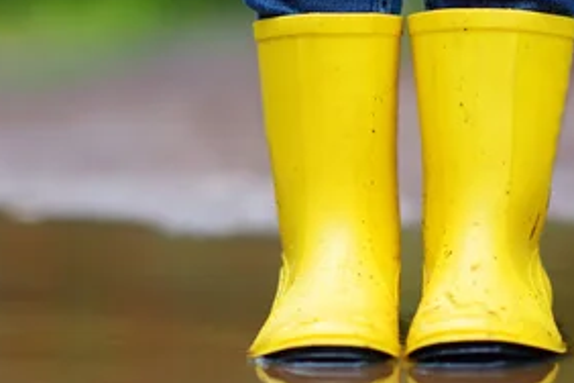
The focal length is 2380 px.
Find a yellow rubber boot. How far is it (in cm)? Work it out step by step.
Position in the image: (489, 172)
Edge pixels: (477, 343), (493, 9)
Size in the image = sqrt((493 - 477)^2 + (343 - 9)^2) = 334 px
Physical size ≈ 19.5 cm
Distance = focal length * physical size / size in the image = 2380 * 19.5 / 334 = 139.0 cm
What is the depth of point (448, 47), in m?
1.388
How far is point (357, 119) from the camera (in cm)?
140.6
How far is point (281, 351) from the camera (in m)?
1.366
